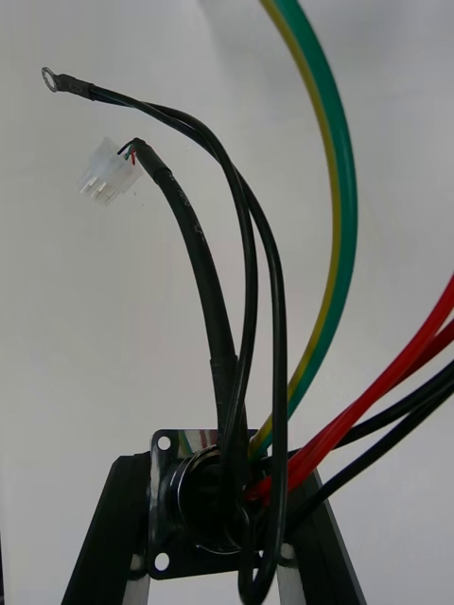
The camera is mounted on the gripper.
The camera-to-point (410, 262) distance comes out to 30.7 centimetres.
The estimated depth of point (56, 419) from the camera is 34.6 centimetres.
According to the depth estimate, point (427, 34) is 31.9 centimetres from the camera.
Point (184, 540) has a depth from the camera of 8.8 centimetres.
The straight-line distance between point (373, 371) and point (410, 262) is 9.7 centimetres.
